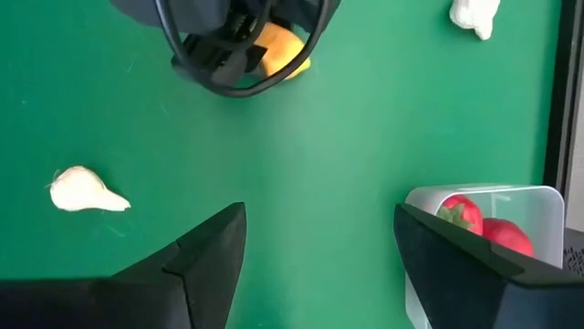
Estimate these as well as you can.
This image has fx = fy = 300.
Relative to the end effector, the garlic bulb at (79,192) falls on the left.
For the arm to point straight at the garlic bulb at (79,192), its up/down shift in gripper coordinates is 0.07 m down.
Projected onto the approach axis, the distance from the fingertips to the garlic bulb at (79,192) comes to 0.17 m.
